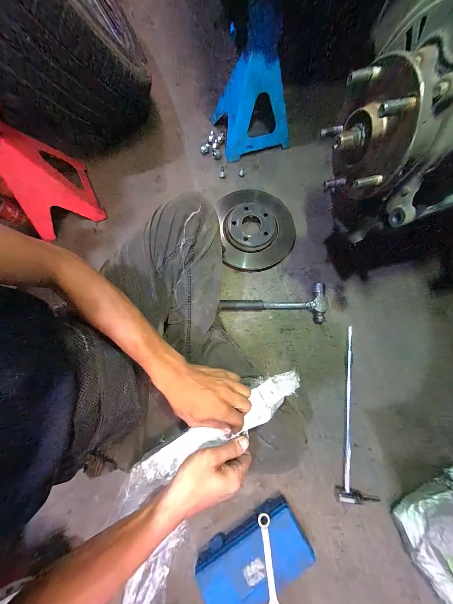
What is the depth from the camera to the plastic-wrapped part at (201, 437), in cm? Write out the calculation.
Edges: (118, 505), (299, 379)
Physical size across the view: about 36.3 cm
Apparent size = sqrt((299 - 118)^2 + (505 - 379)^2) = 221 px
Focal length: about 200 px
Distance = focal length * physical size / apparent size = 200 * 36.3 / 221 = 32.9 cm
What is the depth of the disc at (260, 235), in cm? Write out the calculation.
Edges: (255, 189), (255, 271)
Physical size across the view: about 26.8 cm
Apparent size = 271 - 189 = 82 px
Distance = focal length * physical size / apparent size = 200 * 26.8 / 82 = 65.4 cm
